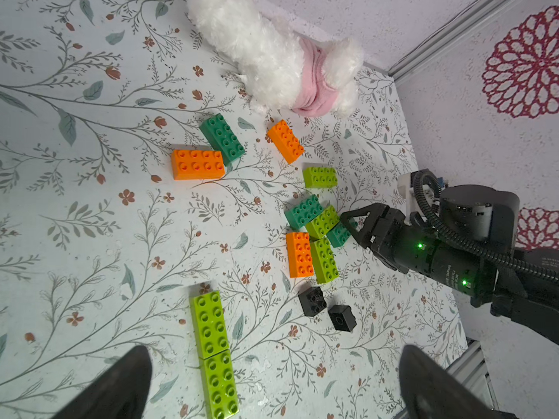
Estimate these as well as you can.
For a narrow frame that holds only half the photo, left or right, which half should go in so the orange lego brick located at [194, 163] is included? Left.
Reading the photo right to left like a line of Arabic text, do you come to the orange lego brick located at [194, 163] before or after the photo's centre? After.
